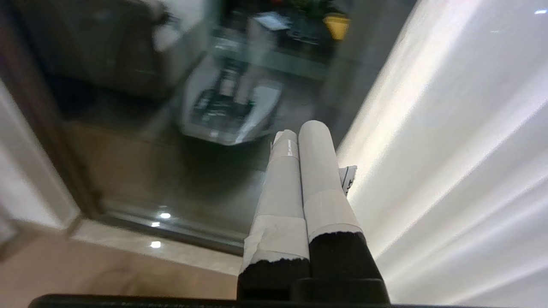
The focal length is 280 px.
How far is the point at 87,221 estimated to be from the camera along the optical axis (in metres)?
1.132

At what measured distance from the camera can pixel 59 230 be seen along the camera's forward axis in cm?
109.2

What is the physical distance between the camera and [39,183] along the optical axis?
0.912 m

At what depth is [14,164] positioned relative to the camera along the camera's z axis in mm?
800

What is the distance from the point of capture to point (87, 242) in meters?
1.083

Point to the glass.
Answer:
(129,150)

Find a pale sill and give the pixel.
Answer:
[131,242]
